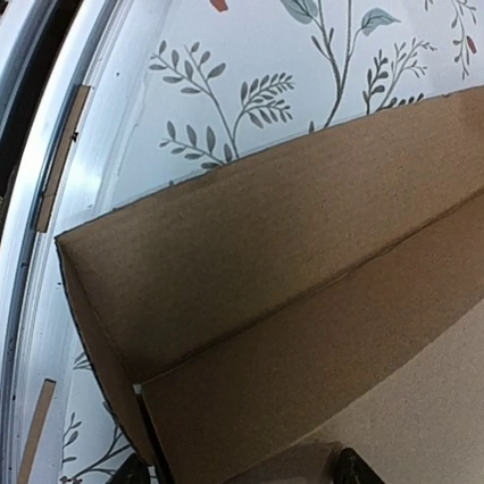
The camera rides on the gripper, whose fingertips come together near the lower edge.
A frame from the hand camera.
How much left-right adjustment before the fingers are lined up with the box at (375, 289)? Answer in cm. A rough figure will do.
5 centimetres right
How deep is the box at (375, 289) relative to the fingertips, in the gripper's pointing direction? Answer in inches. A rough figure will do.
2 inches
